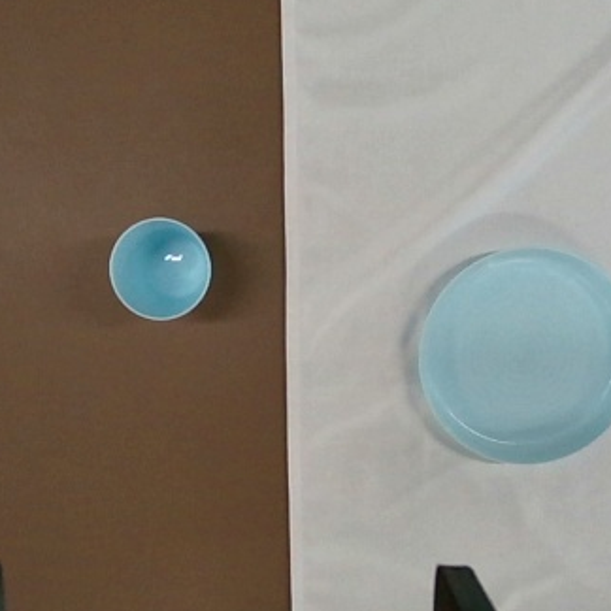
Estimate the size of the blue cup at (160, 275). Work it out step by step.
Actual span ≈ 8.2 cm
Opposite edges: (160, 217), (160, 319)
Span in pixels = 319 - 217 = 102 px
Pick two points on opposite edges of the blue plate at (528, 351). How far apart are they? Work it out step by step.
Actual span ≈ 18.4 cm
Opposite edges: (528, 249), (528, 462)
Span in pixels = 462 - 249 = 213 px
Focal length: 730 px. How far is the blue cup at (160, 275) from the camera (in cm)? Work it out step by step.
Distance from the camera = focal length × actual span / span in pixels = 730 × 8.2 / 102 = 58.7 cm
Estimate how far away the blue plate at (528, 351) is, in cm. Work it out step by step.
Distance from the camera = focal length × actual span / span in pixels = 730 × 18.4 / 213 = 63.1 cm
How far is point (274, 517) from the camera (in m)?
0.651
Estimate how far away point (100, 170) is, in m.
0.627
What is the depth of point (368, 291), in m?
0.630
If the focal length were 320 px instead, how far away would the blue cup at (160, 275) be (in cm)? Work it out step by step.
Distance from the camera = focal length × actual span / span in pixels = 320 × 8.2 / 102 = 25.7 cm
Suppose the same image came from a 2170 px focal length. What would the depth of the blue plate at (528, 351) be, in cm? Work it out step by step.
Distance from the camera = focal length × actual span / span in pixels = 2170 × 18.4 / 213 = 187.5 cm
